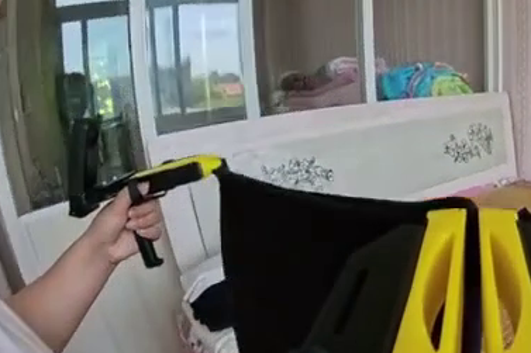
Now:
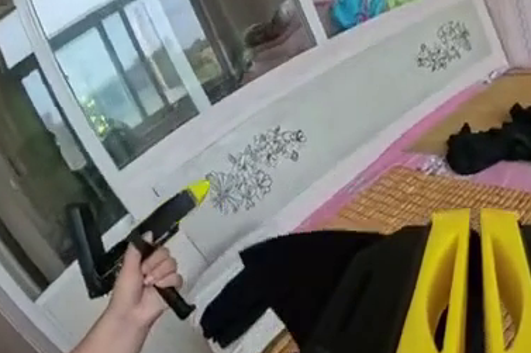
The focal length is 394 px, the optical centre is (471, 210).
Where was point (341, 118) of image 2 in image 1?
[369, 175]
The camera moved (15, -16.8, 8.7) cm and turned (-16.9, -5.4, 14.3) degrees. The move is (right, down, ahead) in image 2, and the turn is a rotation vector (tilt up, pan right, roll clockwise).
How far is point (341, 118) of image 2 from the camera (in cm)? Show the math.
Same point in image 1: (369, 175)
Lens distortion: too large to triangulate
Depth by eye ~ 151.4 cm
